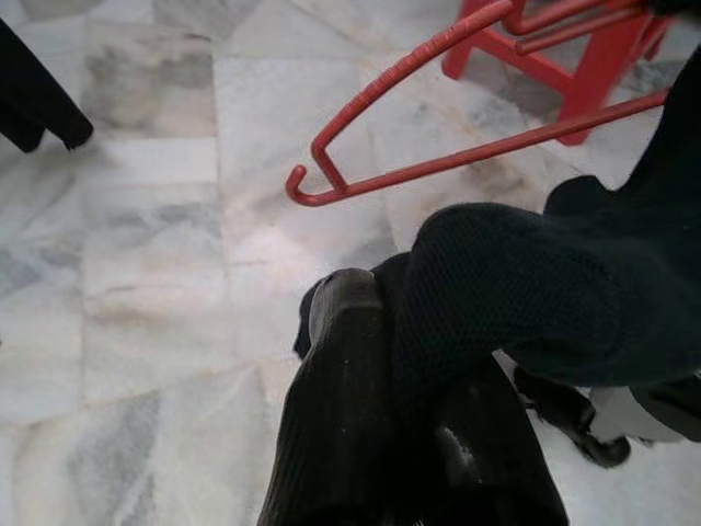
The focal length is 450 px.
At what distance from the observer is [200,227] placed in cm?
83.5

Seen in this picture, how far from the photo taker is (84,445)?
0.705 m

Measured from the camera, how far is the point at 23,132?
78.7 cm

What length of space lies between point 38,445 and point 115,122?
63.9 cm

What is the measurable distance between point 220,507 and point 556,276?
2.407 feet

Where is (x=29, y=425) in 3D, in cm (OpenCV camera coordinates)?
(-54.3, 26.7, 72.4)

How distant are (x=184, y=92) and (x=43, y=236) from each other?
0.409 metres

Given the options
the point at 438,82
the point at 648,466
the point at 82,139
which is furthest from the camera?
the point at 438,82

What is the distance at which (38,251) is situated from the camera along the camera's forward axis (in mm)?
845

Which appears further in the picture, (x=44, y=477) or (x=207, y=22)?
(x=207, y=22)

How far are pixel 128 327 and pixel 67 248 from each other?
0.221 m

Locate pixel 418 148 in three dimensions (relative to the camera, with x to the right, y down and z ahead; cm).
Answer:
(12.1, -22.7, 87.2)

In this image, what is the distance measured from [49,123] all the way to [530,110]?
35.13 inches

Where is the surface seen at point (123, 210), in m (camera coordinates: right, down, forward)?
(-0.459, -0.104, 0.861)

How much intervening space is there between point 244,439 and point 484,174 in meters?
0.630

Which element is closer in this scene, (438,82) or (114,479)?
(114,479)

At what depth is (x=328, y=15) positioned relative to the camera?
1010 millimetres

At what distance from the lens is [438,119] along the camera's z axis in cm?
89.3

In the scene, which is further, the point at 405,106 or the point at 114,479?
the point at 405,106

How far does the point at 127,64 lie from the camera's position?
0.994 metres

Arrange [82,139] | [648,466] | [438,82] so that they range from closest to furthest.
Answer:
[648,466] < [82,139] < [438,82]

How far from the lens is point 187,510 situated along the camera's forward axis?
66.0 cm

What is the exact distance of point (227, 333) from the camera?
75.6 centimetres
